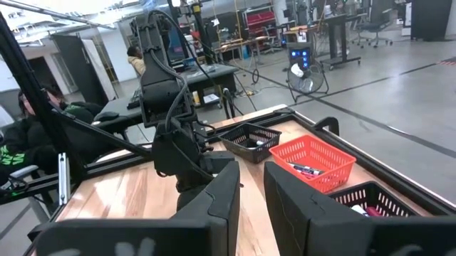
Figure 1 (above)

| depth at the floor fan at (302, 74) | 3.50m |
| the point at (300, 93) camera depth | 3.61m |
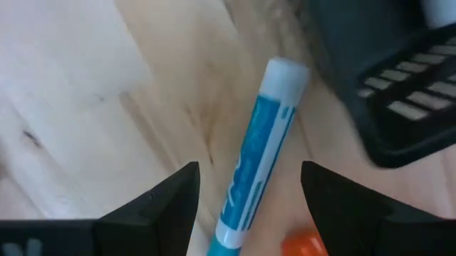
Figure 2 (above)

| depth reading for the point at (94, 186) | 0.13m |
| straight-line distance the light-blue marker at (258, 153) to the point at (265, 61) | 0.04m |
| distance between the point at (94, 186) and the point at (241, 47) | 0.11m |
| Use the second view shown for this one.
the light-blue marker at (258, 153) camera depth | 0.10m |
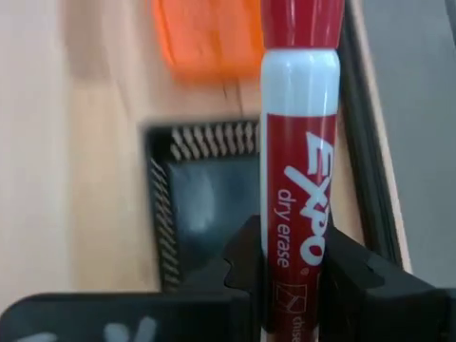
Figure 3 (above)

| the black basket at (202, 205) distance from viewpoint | 0.23m |
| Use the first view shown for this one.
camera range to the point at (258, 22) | 4.45m |
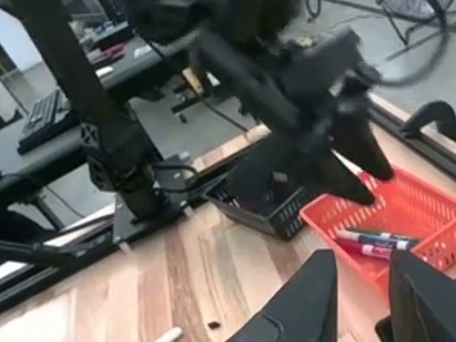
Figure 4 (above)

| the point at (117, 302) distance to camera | 0.66m |
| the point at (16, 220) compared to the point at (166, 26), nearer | the point at (166, 26) |
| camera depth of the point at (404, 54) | 3.10m |
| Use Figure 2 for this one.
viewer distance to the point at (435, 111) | 0.07m |
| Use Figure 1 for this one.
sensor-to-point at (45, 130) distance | 0.64m |
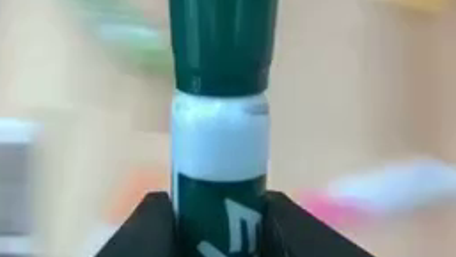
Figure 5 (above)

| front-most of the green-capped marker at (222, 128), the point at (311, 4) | the green-capped marker at (222, 128) |
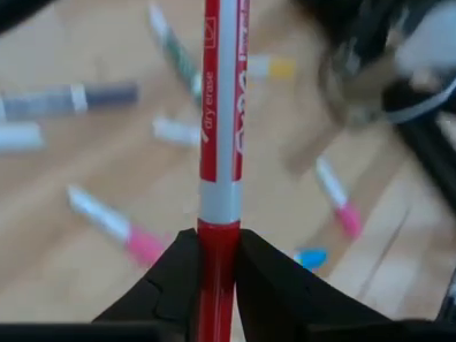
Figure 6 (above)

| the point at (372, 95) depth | 0.46m |
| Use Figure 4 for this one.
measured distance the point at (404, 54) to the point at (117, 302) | 2.90m |
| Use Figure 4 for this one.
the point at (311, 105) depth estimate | 0.40m |
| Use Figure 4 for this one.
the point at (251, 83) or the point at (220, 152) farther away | the point at (220, 152) |
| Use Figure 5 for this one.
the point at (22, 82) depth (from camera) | 0.40m |
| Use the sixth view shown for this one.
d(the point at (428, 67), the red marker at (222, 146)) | 0.39m |
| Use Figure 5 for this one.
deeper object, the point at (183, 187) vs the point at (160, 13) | the point at (160, 13) |
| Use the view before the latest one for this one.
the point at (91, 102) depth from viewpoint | 0.38m |
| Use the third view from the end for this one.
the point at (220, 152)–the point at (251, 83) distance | 0.49m |
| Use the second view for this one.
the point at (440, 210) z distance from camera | 0.13m |
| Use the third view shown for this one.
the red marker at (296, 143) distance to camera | 0.06m |
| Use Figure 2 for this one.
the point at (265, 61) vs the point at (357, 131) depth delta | 0.04m |
